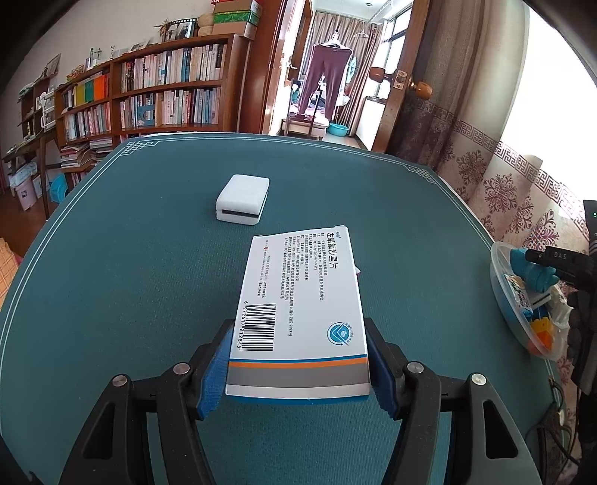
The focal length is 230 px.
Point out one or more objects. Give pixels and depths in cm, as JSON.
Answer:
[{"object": "teal table", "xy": [131, 280], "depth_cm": 16.4}]

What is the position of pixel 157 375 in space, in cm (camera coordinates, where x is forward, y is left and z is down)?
(12.1, 9.8, 7.7)

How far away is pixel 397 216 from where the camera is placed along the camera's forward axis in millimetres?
310

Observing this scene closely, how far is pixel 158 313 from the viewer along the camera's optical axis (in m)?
0.152

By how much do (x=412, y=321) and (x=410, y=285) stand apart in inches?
1.77

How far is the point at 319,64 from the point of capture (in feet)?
5.710

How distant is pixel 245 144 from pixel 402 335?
1.304ft

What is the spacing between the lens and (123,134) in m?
0.963

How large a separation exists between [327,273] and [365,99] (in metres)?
4.570

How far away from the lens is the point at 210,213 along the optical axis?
9.37 inches

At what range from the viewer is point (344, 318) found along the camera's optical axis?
101 millimetres

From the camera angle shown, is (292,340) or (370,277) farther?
(370,277)

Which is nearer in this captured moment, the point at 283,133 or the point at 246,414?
the point at 246,414

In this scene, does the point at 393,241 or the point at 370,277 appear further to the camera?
the point at 393,241

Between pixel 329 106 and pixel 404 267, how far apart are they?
254.8 centimetres

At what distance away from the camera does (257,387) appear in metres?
0.087

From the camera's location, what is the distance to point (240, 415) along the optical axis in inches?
4.68

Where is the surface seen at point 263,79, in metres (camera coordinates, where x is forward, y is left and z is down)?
(0.956, 0.199, -1.006)
